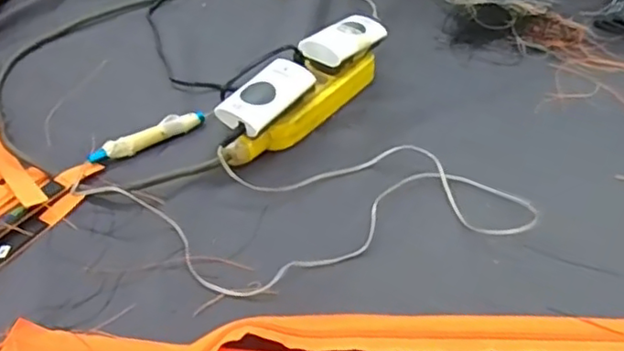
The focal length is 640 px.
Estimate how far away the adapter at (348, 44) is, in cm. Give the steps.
Edge pixels: (308, 59), (379, 22)
Actual span across the line of sight: about 8.5 cm
Span in the image = sqrt((379 - 308)^2 + (59 - 22)^2) = 80 px
Depth = focal length * actual span / span in the image = 640 * 8.5 / 80 = 68.0 cm
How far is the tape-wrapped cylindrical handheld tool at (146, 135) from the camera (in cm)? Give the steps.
Edge pixels: (89, 161), (203, 113)
Actual span across the line of sight: about 12.5 cm
Span in the image = sqrt((203 - 89)^2 + (161 - 113)^2) = 124 px
Depth = focal length * actual span / span in the image = 640 * 12.5 / 124 = 64.5 cm
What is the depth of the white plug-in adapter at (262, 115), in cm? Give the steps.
Edge pixels: (229, 128), (300, 65)
Actual span across the line of sight: about 9.2 cm
Span in the image = sqrt((300 - 229)^2 + (128 - 65)^2) = 95 px
Depth = focal length * actual span / span in the image = 640 * 9.2 / 95 = 62.0 cm
